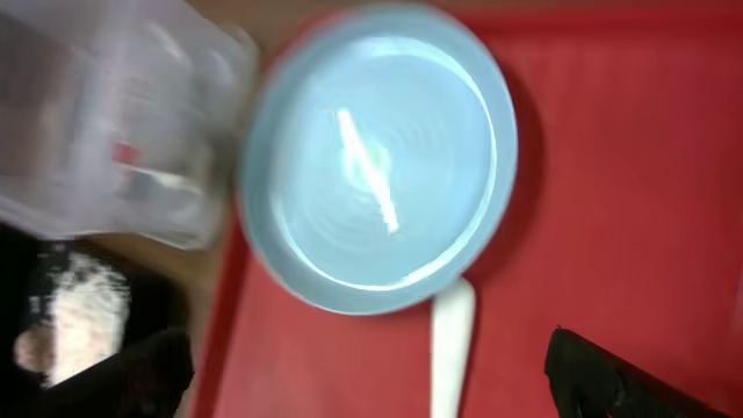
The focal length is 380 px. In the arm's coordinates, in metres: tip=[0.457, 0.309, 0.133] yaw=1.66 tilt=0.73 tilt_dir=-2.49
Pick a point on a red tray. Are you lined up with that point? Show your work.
Red tray: pixel (610, 261)
Where the gripper would land if lowered straight down: (464, 309)
Error right in the image ≈ 0.069 m
Error up in the image ≈ 0.024 m
Image right, in the arm's axes = (cos(yaw), sin(yaw)) = (cos(1.66), sin(1.66)) = (-0.089, 0.996)
Image up, in the arm's axes = (-sin(yaw), cos(yaw)) = (-0.996, -0.089)
Move = error right * image right + error up * image up = 0.069 * (-0.089, 0.996) + 0.024 * (-0.996, -0.089) = (-0.030, 0.067) m
Target = tip + move = (0.457, 0.309) + (-0.030, 0.067) = (0.427, 0.376) m
Distance to move = sqrt((-0.030)^2 + 0.067^2) = 0.073 m
Lined up (within 0.02 m)? 0.073 >= 0.02, so no
